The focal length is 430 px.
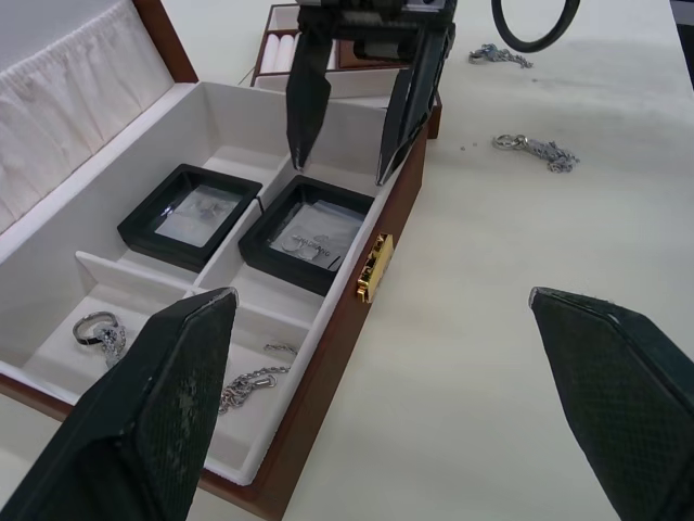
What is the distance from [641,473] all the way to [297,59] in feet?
0.702

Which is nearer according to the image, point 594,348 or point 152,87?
point 594,348

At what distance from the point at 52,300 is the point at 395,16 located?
0.781ft

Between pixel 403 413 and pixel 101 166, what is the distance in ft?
0.749

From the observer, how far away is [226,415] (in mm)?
218

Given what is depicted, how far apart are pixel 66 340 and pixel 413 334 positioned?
19.9 centimetres

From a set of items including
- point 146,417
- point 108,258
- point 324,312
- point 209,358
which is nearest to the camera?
point 146,417

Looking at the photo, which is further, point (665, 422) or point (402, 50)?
point (402, 50)

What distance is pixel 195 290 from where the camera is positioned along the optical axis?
0.751ft

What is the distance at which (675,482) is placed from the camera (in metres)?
0.061

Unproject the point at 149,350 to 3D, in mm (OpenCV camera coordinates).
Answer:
(-31, 14, 67)

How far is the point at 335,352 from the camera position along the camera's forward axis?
0.205m

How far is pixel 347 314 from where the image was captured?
0.207 m

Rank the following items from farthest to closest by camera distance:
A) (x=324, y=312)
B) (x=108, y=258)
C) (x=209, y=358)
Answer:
(x=108, y=258) > (x=324, y=312) > (x=209, y=358)

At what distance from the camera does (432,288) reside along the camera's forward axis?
259 mm

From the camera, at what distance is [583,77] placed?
0.384 m

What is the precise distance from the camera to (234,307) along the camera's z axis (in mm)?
102

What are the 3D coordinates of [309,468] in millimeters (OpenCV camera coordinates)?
(-17, 98, 203)

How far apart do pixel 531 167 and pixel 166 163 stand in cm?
26.2

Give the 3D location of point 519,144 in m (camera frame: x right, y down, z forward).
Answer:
(0.133, -0.088, 0.327)

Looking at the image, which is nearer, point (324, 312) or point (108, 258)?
point (324, 312)

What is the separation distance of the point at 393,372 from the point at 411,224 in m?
0.108

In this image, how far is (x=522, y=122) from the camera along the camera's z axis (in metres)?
0.349
